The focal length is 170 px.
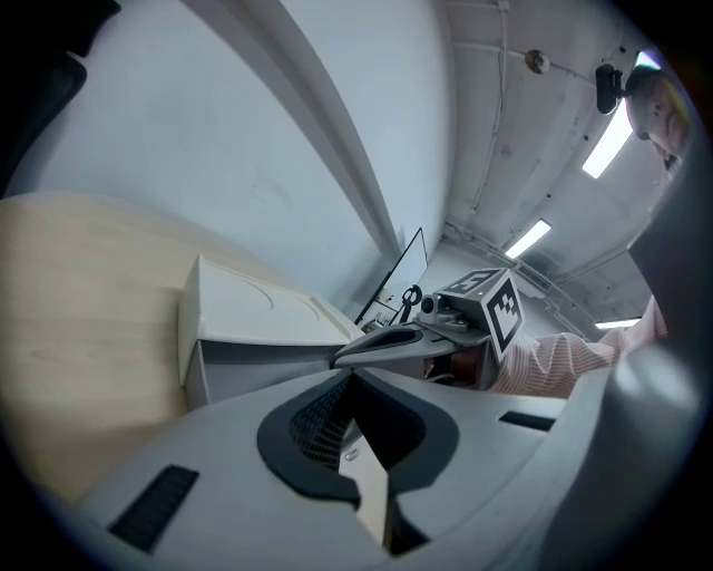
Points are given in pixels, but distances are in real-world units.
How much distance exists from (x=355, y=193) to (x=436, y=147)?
103.5 cm

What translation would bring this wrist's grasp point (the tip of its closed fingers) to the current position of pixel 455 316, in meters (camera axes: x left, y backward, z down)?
(-0.087, -0.035, -0.022)

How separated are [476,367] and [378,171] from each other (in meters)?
1.030

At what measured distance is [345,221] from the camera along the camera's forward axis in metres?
1.133

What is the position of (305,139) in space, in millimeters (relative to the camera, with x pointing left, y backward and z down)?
(222, -599, -638)

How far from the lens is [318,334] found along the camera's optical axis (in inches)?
9.45

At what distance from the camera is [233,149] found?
1.395ft

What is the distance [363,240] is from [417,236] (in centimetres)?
54.8

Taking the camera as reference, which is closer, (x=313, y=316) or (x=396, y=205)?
(x=313, y=316)

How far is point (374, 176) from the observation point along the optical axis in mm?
869

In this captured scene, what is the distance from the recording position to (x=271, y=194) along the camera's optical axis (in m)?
0.647

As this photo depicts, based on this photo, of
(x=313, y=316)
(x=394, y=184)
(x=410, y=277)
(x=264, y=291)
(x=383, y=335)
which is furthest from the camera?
(x=410, y=277)

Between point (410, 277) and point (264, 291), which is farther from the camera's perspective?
point (410, 277)

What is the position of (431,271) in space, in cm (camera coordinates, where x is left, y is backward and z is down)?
(-179.7, -377.1, -26.9)

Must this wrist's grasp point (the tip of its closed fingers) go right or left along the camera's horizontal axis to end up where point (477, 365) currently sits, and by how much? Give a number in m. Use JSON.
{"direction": "right", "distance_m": 0.097}

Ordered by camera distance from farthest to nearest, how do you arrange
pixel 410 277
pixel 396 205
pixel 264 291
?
1. pixel 410 277
2. pixel 396 205
3. pixel 264 291

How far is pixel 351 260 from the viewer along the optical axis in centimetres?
147.3

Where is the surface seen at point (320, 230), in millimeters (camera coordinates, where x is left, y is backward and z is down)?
(219, -998, -325)

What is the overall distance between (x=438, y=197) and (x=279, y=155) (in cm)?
216.5

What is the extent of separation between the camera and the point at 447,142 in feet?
4.497

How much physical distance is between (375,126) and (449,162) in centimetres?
169.9

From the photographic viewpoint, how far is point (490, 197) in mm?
2133

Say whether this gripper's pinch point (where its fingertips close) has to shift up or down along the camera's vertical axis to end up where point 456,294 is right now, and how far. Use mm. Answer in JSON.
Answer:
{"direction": "up", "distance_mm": 41}

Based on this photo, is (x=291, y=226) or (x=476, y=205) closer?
(x=291, y=226)

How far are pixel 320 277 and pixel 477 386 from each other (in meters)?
1.210

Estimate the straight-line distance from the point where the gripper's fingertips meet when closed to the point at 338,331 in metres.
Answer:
0.193

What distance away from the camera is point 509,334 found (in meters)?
0.116
